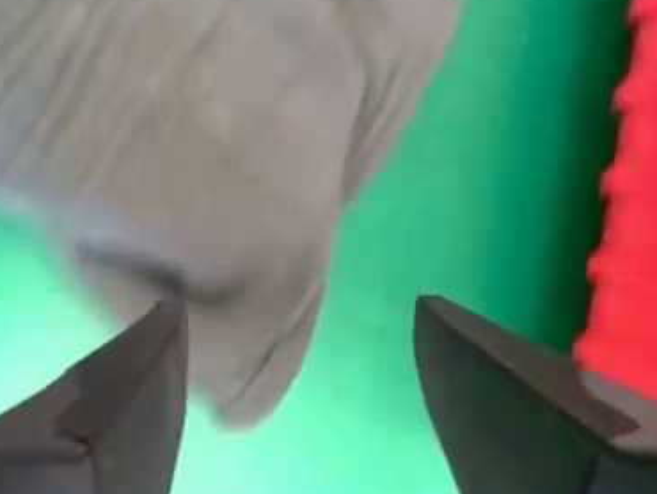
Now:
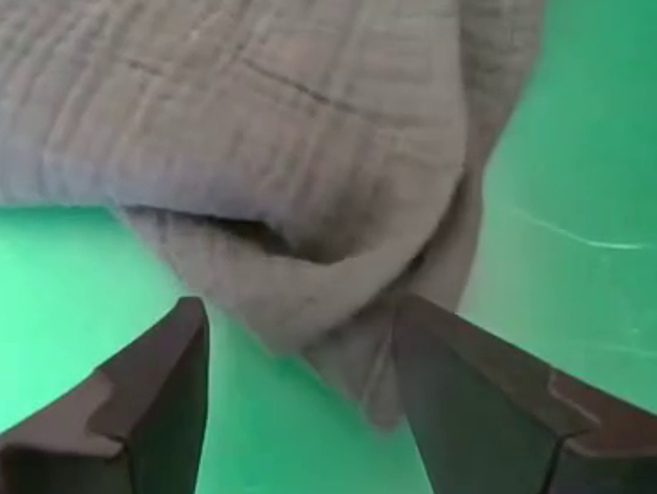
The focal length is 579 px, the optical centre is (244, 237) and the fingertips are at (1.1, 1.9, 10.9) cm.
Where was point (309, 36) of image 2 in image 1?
[243, 108]
